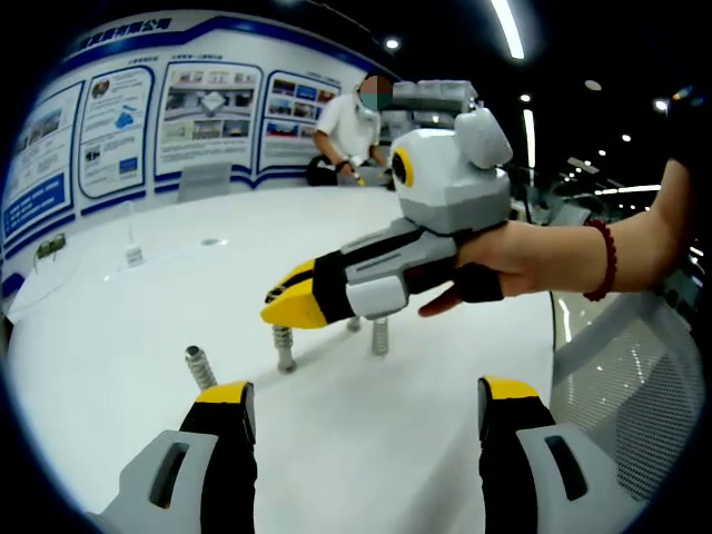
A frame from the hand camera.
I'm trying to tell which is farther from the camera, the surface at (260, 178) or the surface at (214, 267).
the surface at (260, 178)
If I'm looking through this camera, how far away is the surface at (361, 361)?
approx. 0.21 meters
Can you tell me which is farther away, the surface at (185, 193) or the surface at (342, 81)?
the surface at (342, 81)
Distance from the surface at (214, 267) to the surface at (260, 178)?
approx. 2.12 meters
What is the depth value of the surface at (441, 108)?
approx. 2.11 meters
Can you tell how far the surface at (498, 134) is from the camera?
approx. 0.10 meters
